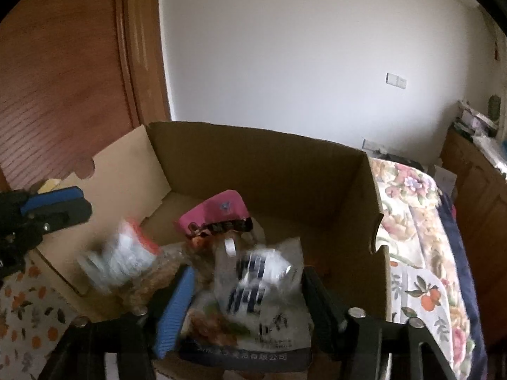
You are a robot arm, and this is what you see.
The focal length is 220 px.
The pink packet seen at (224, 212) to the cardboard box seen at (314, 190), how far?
Around 4.4 inches, point to point.

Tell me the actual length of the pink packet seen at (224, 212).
Best guess, 2.7 inches.

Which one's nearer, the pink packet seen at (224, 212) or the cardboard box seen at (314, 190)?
Going with the pink packet.

